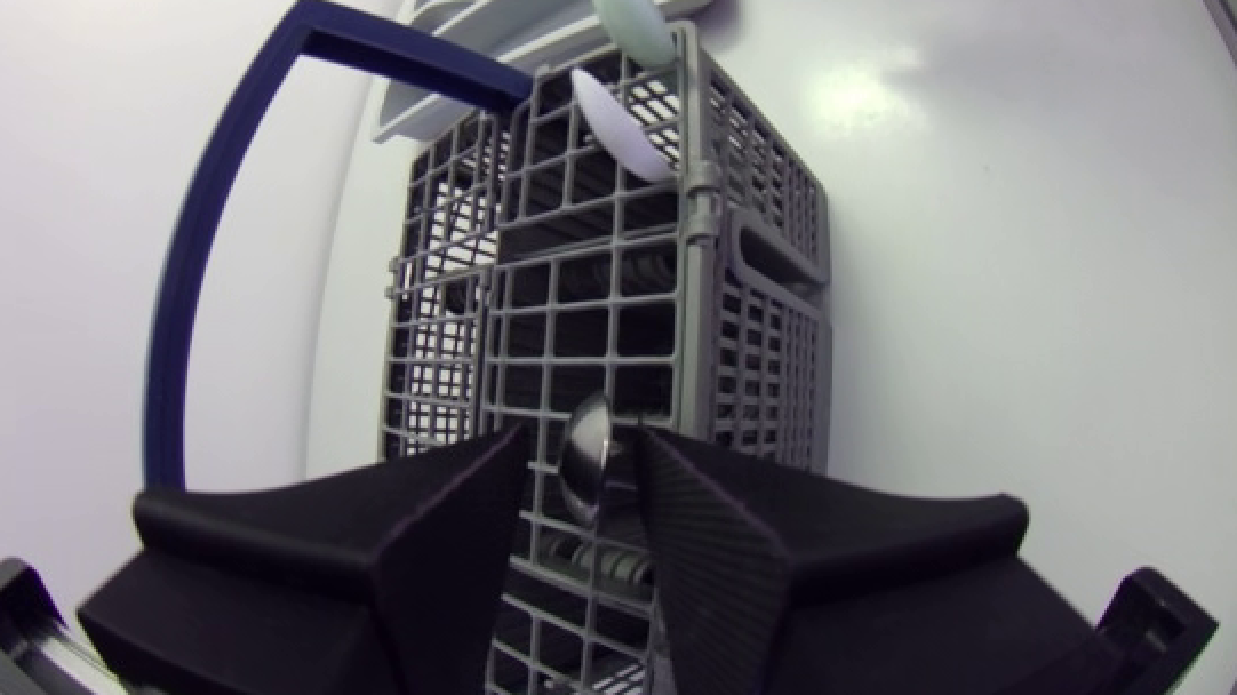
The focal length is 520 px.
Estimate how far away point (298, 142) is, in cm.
63.1
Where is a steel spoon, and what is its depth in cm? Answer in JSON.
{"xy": [591, 444], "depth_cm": 10.2}
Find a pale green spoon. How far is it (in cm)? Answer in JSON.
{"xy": [636, 10], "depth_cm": 11.8}
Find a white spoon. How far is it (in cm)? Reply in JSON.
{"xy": [613, 113], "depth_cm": 10.8}
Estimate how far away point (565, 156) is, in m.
0.15
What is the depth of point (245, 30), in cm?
55.5
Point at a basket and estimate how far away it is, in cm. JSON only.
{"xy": [762, 318], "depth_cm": 14.0}
